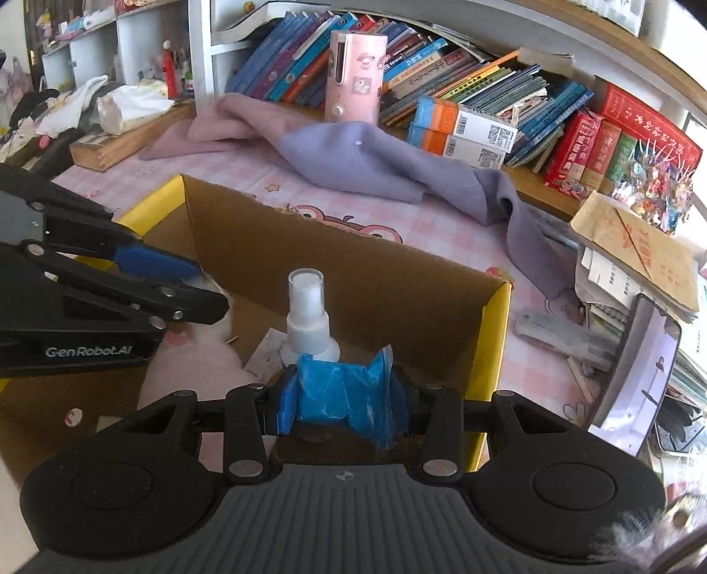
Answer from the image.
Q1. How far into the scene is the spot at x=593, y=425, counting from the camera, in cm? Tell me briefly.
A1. Close to 20.3 centimeters.

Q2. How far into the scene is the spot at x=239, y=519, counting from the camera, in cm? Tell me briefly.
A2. Close to 4.3 centimeters.

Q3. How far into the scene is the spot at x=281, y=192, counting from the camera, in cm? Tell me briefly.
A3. Close to 41.5 centimeters.

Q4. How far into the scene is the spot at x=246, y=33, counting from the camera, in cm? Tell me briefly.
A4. Close to 43.5 centimeters.

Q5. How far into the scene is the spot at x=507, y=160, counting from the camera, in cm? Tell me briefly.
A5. Close to 44.1 centimeters.

